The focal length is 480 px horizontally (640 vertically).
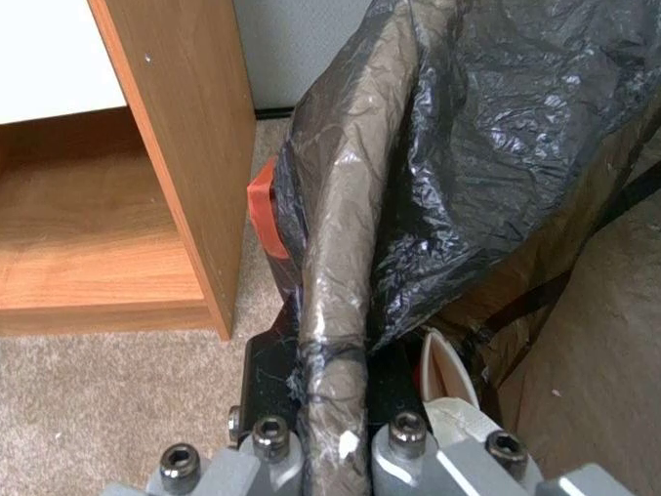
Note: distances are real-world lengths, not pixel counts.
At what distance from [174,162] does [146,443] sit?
26.0 cm

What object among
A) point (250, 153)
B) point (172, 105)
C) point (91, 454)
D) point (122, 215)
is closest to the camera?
point (172, 105)

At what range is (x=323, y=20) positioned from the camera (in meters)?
0.680

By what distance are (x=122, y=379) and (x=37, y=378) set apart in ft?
0.403

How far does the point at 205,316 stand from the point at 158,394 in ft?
0.302

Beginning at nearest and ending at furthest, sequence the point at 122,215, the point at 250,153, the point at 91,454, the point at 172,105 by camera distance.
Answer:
the point at 172,105 → the point at 91,454 → the point at 122,215 → the point at 250,153

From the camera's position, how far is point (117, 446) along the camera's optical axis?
532mm

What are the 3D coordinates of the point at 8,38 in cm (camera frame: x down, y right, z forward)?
(-11.9, -24.3, 33.8)

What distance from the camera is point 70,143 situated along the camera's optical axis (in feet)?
2.272

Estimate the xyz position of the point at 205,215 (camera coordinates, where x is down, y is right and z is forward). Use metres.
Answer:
(-0.027, -0.139, 0.519)

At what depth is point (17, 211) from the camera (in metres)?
0.634

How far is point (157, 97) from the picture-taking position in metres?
0.407

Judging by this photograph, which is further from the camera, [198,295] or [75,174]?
[75,174]

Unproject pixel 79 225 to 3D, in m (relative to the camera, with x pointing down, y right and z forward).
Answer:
(-0.024, -0.340, 0.613)

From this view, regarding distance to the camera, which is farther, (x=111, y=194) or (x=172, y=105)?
(x=111, y=194)

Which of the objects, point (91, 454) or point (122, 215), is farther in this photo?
point (122, 215)

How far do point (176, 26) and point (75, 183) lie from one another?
307 mm

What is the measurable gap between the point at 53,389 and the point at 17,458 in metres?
0.074

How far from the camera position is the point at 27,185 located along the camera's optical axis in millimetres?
658

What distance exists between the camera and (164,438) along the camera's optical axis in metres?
0.533

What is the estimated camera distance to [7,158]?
2.259 feet

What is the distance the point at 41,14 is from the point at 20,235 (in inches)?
14.85

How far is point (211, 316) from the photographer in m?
0.560
